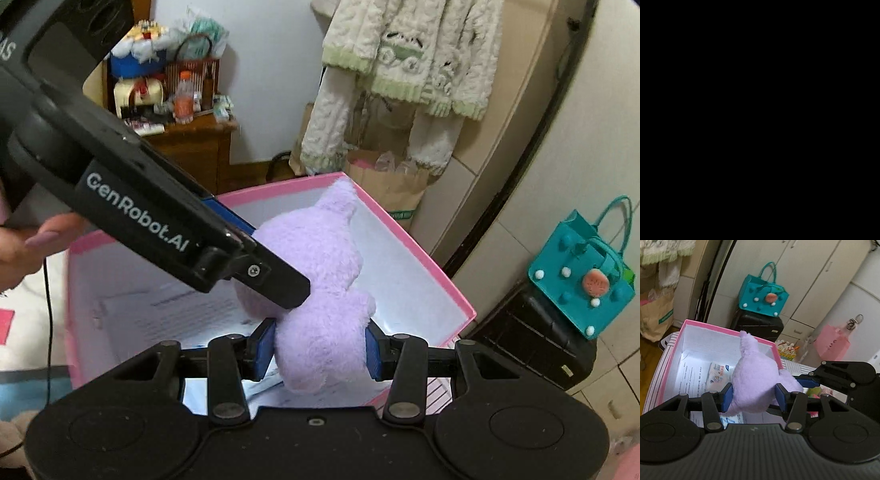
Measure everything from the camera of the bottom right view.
Is the distance from the camera to the pink bag @ 833,345 smaller than the distance from the camera to the teal bag @ 762,295? Answer yes or no.
Answer: no
Is it the open pink box @ 672,354 or the paper bag @ 653,313 that's closer to the camera? Reply in plain English.
Answer: Of the open pink box @ 672,354 and the paper bag @ 653,313, the lower depth value goes to the open pink box.
Please estimate how far the purple plush toy @ 753,380 lies from the striped tablecloth @ 796,367. Reply in plain English.
Answer: The striped tablecloth @ 796,367 lies at a distance from the purple plush toy @ 753,380 of about 14.6 inches.
What's the distance from my viewpoint to the striped tablecloth @ 796,367? Reply in plain English.
Answer: The striped tablecloth @ 796,367 lies at roughly 19.2 inches from the camera.
